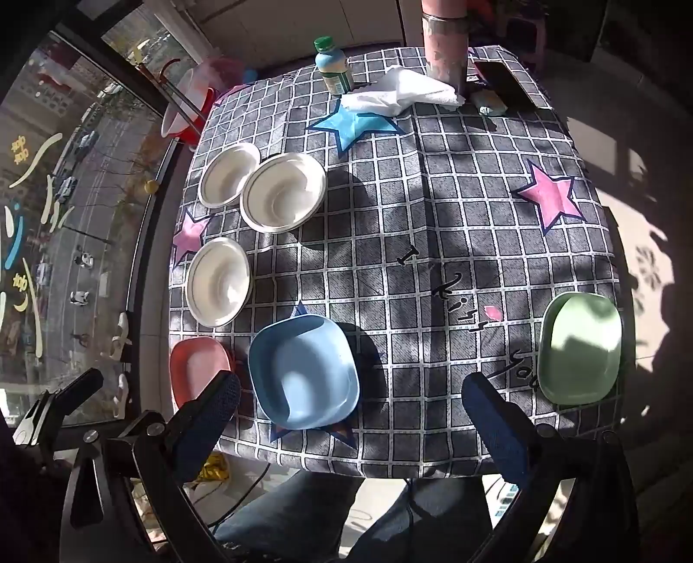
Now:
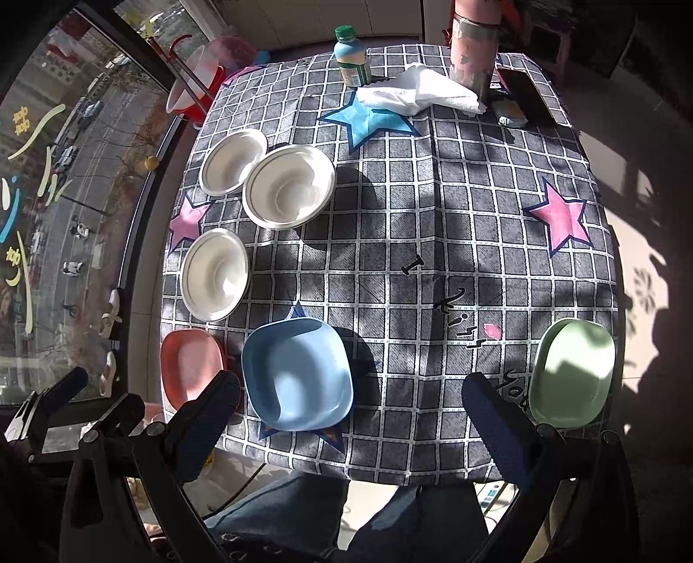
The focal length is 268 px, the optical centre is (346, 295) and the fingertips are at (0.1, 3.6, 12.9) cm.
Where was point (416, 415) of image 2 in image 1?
[424, 404]
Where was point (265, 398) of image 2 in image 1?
[273, 399]
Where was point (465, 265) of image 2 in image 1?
[459, 250]
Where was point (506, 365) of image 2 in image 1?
[511, 346]
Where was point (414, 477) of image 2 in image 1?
[428, 467]
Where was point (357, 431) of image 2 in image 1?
[367, 426]
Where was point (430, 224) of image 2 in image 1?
[421, 215]
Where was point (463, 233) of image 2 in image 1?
[454, 220]
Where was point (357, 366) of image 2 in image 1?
[362, 360]
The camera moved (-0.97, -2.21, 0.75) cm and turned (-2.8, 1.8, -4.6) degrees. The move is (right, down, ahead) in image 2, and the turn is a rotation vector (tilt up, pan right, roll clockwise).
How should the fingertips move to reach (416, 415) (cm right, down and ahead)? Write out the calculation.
Same point in image 1: (424, 404)
Lens distortion: too large to triangulate
Estimated depth ≈ 28.6 cm
Right of the camera ≈ 8.2 cm
Down from the camera ≈ 14.2 cm
Offset = (right, down, depth) - fingertips = (8.2, 14.2, 28.6) - (0.1, 3.6, 12.9) = (8.1, 10.6, 15.7) cm
Between the fingers? no
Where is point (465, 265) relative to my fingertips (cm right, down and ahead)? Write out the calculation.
Same point in image 1: (459, 250)
Lens distortion: small
Corrected for the turn = (459, 250) rotated by (2.8, -1.8, 4.6) degrees = (454, 246)
Parallax in y = 246 - 265 = -19 px
Pixels from centre = 246 - 295 = -49 px
Depth = (focal length · move down - pixels from centre · move ahead) / parallax = (268 · (-2.21) - (-49) · 0.75) / (-19) = (-592.28 - (-36.75)) / (-19) = -555.53 / (-19) = 29.2 cm
Right of the camera ≈ 13.9 cm
Down from the camera ≈ -3.5 cm
Offset = (right, down, depth) - fingertips = (13.9, -3.5, 29.2) - (0.1, 3.6, 12.9) = (13.8, -7.1, 16.3) cm
Between the fingers? no
